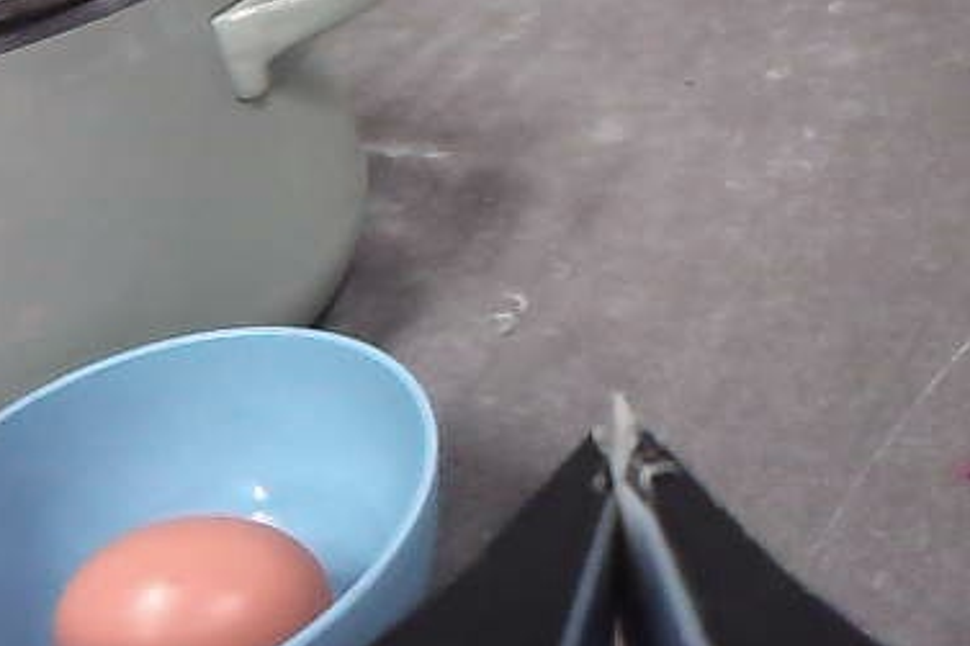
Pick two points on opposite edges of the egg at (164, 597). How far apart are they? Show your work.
Physical size ≈ 5.8 cm
Opposite edges: (59, 600), (329, 594)
Size in the image = sqrt((329 - 59)^2 + (600 - 594)^2) = 270 px
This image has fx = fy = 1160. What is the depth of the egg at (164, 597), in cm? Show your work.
Distance = focal length * physical size / size in the image = 1160 * 5.8 / 270 = 24.9 cm
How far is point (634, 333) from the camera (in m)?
0.367
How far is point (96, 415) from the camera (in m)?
0.285
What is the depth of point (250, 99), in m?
0.321
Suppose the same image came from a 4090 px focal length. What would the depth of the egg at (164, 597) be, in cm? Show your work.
Distance = focal length * physical size / size in the image = 4090 * 5.8 / 270 = 87.9 cm
